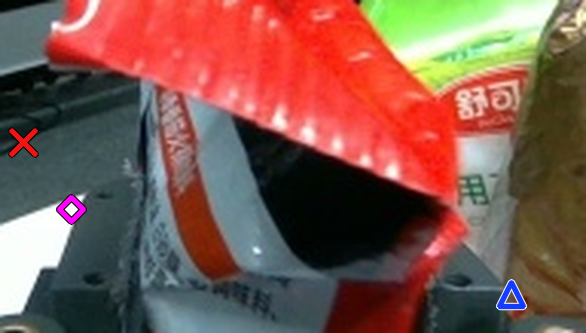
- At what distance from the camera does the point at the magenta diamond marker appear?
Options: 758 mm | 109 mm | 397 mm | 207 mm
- 397 mm
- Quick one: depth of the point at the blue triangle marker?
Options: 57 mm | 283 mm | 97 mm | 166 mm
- 166 mm
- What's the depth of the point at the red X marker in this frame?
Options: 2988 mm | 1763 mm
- 1763 mm
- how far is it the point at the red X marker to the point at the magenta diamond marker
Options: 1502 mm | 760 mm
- 1502 mm
